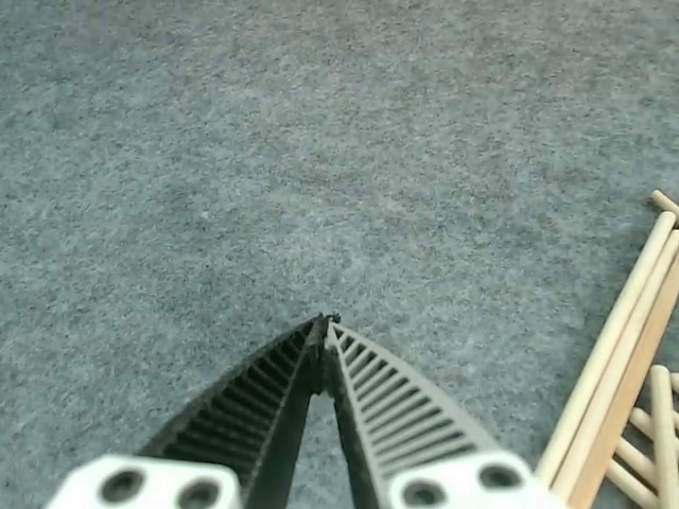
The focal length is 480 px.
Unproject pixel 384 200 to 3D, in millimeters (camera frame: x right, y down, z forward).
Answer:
(20, -24, 214)

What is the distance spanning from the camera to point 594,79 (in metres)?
0.233

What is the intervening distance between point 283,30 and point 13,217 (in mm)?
181

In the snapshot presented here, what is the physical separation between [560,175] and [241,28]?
207mm

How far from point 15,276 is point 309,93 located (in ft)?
0.552

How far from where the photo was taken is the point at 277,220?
21.7 cm

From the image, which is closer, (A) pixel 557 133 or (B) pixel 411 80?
(A) pixel 557 133

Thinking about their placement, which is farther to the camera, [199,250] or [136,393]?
[199,250]

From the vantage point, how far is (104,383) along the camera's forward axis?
19.0 centimetres

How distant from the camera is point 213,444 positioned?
0.282 ft

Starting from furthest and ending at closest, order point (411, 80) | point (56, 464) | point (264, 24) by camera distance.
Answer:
1. point (264, 24)
2. point (411, 80)
3. point (56, 464)

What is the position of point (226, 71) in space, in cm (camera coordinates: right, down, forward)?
(-6.6, -10.5, 27.6)

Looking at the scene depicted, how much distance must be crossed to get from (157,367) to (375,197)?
115 millimetres

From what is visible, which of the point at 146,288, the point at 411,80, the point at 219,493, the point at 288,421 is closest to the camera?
the point at 219,493

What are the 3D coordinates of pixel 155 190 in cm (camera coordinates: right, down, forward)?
(-9.2, -3.1, 23.7)

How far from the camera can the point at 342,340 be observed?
121 mm

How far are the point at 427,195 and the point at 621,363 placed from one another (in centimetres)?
9.8

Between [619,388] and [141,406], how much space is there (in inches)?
6.62

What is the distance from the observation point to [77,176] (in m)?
0.250

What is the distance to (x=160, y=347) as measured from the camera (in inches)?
7.63

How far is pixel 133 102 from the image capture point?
0.274 meters

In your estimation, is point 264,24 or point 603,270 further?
point 264,24

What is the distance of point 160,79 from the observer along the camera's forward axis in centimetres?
28.1
